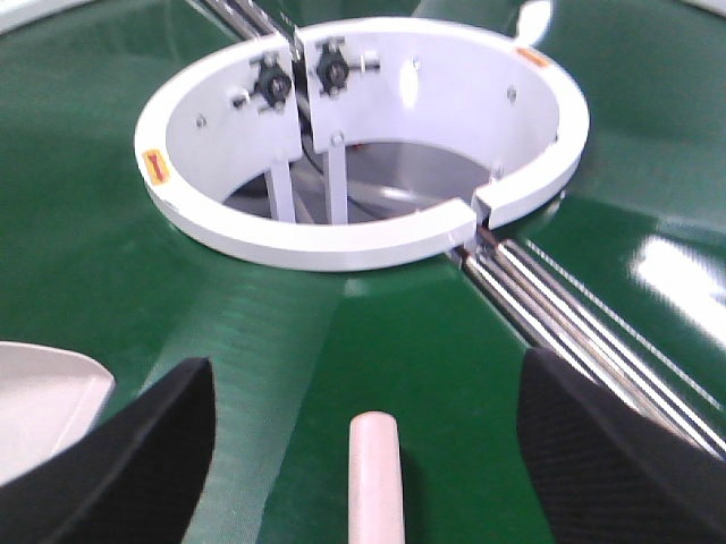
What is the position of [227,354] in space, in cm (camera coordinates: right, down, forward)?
(-13.4, 9.9, 55.5)

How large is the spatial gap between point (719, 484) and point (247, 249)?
588 mm

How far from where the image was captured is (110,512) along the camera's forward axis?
0.073 meters

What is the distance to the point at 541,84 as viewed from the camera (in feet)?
2.849

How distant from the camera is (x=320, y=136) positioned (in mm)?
1120

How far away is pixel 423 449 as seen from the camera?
481 millimetres

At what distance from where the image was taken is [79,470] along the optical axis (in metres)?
0.076

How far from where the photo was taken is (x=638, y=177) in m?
0.756

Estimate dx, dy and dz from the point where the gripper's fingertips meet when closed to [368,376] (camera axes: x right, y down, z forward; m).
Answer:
(0.005, 0.087, 0.413)

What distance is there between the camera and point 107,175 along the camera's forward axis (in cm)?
77.6

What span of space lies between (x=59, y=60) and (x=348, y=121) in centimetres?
53.8

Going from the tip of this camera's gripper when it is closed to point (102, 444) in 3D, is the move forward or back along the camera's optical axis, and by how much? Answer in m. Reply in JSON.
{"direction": "back", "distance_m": 0.036}

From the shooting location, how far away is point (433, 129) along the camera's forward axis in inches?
42.10

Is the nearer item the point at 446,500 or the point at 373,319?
the point at 446,500

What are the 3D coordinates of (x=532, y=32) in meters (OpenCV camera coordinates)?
(0.328, -0.430, 1.095)

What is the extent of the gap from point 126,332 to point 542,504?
536 mm

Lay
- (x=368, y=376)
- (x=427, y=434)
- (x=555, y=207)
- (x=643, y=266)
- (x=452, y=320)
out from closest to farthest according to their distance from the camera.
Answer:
(x=427, y=434) < (x=368, y=376) < (x=452, y=320) < (x=643, y=266) < (x=555, y=207)

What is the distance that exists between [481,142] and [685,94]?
32.6cm

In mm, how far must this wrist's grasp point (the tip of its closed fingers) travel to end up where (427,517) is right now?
369

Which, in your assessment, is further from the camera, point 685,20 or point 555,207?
point 685,20

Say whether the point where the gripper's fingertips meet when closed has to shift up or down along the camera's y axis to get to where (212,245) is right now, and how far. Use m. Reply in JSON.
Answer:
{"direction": "up", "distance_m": 0.040}

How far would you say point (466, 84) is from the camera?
1007 millimetres

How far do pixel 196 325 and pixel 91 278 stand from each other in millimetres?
152

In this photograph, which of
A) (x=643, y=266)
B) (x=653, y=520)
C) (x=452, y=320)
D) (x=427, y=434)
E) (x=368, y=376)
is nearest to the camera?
(x=653, y=520)

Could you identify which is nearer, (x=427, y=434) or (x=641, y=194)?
(x=427, y=434)

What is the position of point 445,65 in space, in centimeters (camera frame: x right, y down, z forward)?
(14.8, -34.1, 101.6)

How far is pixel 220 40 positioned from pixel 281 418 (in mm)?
829
